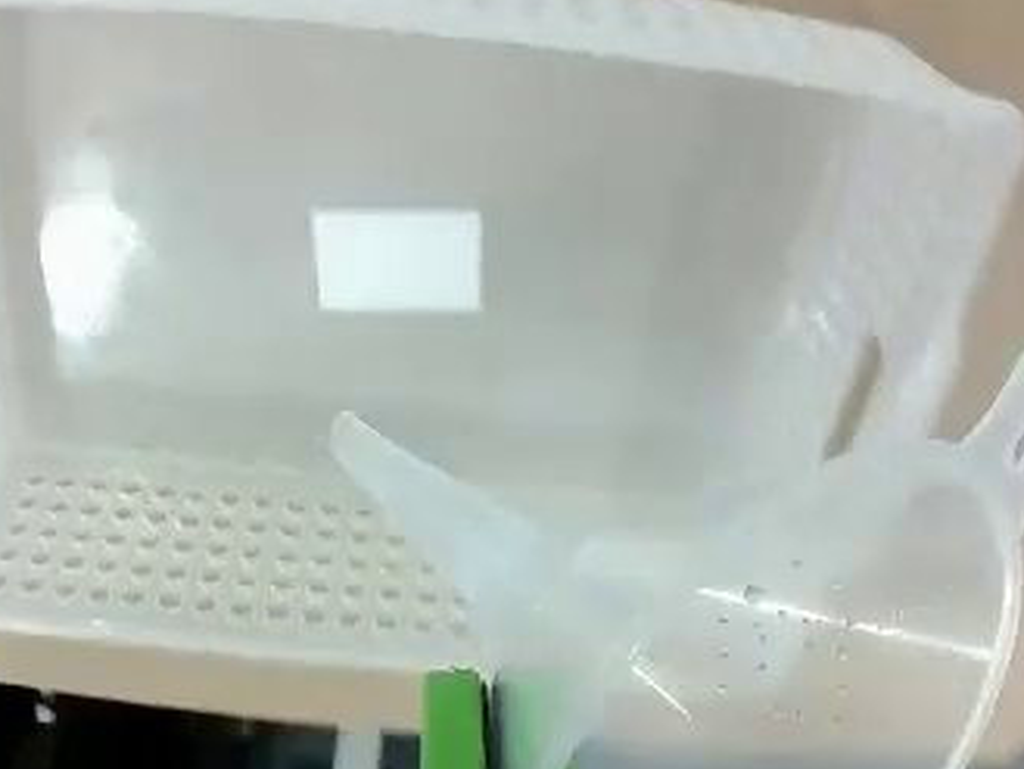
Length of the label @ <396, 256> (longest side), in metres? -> I'd say 0.051 m.
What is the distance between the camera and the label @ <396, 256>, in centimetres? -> About 34.1 cm.
